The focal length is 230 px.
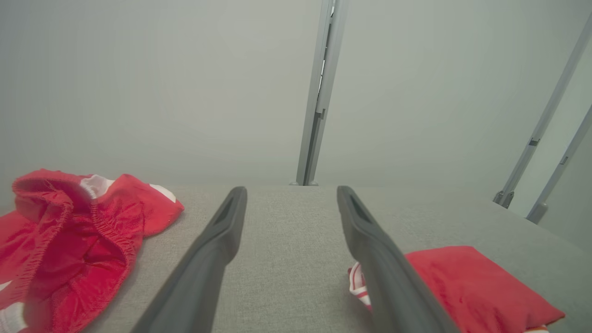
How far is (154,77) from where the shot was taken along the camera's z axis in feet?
1.974

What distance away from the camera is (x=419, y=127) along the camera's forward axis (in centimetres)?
82.6

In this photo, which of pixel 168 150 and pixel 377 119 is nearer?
pixel 168 150

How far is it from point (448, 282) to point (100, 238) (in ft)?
1.201

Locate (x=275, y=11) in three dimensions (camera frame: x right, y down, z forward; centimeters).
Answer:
(-5.3, -39.6, 60.1)

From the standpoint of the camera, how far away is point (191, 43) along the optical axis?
59.0 centimetres

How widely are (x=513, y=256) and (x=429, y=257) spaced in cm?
21.3

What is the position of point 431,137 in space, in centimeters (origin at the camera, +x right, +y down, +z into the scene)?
(51.2, -8.5, 85.2)

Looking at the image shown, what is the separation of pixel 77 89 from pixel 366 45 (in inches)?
31.86

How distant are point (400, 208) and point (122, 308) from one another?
0.441 meters

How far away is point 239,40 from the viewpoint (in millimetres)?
610

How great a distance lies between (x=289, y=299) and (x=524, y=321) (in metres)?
0.205

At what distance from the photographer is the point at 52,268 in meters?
0.180

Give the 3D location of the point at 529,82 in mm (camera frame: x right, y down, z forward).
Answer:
(897, -299, 831)

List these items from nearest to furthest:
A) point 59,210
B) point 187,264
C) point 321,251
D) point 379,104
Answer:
point 187,264
point 59,210
point 321,251
point 379,104

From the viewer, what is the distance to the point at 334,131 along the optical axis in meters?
0.779

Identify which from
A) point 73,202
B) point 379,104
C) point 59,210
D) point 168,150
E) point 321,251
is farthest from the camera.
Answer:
point 379,104

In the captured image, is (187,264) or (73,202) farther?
(73,202)

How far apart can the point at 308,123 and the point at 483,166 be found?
2.639 ft

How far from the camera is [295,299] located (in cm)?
23.2

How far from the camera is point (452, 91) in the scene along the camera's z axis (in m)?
0.793

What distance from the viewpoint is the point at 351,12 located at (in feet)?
2.109

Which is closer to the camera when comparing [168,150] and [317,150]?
[168,150]
